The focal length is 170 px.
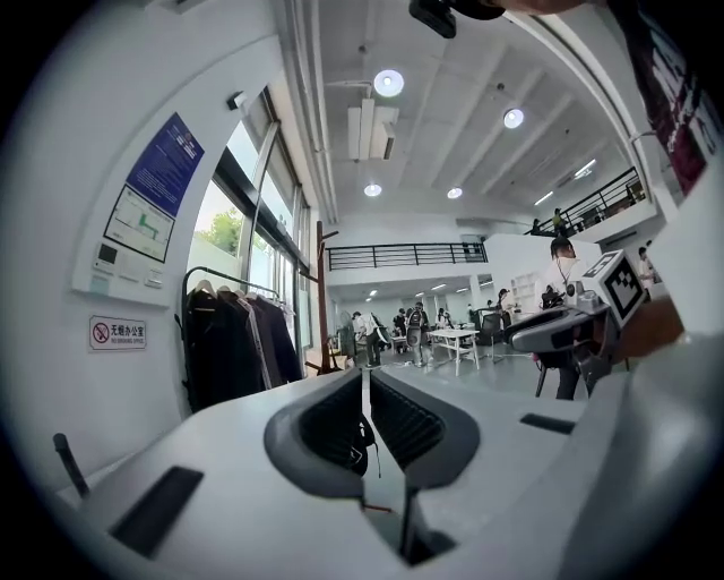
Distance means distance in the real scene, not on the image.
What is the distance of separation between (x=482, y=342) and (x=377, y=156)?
16.719 ft

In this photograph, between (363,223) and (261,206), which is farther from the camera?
(363,223)

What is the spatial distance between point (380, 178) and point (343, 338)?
4633 mm

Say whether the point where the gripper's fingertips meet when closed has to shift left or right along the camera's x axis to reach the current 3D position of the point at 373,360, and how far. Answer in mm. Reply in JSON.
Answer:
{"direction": "right", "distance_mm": 228}

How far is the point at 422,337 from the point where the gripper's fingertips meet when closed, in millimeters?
3890

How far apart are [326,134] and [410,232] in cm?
391.0

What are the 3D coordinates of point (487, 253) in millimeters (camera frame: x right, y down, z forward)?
(4592, -1305, 5525)

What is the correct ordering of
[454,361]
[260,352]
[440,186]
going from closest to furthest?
[260,352] < [454,361] < [440,186]

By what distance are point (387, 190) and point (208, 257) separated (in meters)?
5.44

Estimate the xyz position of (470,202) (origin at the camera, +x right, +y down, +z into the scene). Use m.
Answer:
(3.993, -3.242, 5.450)

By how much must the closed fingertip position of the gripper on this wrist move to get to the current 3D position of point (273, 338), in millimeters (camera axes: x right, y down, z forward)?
(-607, 277, 915)

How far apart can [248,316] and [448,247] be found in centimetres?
618.7

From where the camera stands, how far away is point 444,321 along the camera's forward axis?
14.188 feet

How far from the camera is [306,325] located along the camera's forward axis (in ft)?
12.25

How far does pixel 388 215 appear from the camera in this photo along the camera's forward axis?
5.58m

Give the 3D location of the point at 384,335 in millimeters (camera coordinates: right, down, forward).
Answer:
(503, 1208, 4197)

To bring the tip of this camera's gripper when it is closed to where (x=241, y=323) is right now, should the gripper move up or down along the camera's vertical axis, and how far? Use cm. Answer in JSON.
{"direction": "down", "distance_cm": 11.6}

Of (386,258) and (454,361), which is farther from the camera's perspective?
(386,258)

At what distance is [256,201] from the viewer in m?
1.64

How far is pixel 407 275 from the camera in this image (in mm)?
5374

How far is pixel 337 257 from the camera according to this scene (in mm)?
5369

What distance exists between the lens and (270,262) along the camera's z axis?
2276 millimetres

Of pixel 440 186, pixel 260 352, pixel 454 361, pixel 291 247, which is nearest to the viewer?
pixel 260 352

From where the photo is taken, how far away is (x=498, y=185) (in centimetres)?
467.7

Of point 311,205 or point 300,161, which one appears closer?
point 300,161

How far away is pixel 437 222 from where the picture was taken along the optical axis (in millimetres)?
5641

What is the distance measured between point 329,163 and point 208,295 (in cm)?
395.3
